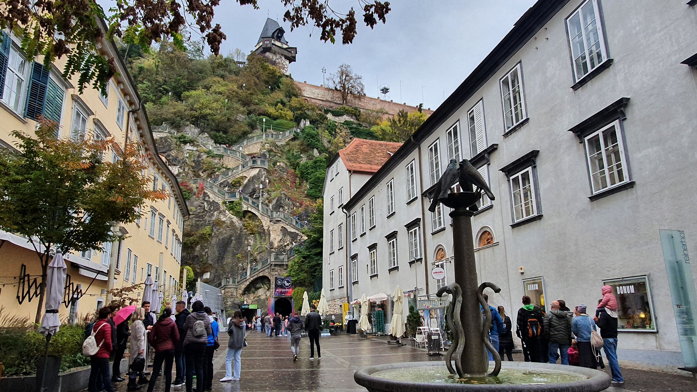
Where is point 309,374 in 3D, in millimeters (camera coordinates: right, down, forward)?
(-962, 4407, 11546)

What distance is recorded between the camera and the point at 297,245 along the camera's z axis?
52934 millimetres

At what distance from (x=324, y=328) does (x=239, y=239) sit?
83.8 ft

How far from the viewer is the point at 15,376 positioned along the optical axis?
7926 mm

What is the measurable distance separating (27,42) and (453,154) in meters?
17.7

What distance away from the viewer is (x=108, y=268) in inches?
758

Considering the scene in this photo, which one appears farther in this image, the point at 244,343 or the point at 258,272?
the point at 258,272

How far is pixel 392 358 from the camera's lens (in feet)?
49.7

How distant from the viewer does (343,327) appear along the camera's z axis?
114 ft

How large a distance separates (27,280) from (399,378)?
37.6 feet

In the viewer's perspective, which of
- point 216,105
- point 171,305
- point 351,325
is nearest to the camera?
point 171,305

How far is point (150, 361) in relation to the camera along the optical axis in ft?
46.2

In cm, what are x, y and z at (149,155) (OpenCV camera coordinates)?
(-766, -154, 1791)

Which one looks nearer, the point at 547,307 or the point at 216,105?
the point at 547,307

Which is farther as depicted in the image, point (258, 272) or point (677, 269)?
point (258, 272)

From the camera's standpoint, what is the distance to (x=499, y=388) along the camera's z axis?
13.2ft

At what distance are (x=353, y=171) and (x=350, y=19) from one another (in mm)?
29855

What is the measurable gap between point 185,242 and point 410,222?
37699mm

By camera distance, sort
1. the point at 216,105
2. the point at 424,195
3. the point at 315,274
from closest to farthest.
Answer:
the point at 424,195, the point at 315,274, the point at 216,105

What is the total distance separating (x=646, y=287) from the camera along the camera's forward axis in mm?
10591

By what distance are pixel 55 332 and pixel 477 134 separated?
15428 mm

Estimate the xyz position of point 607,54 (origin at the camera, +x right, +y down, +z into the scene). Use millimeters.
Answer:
(6673, -3657, 12081)

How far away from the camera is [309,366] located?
43.3 feet
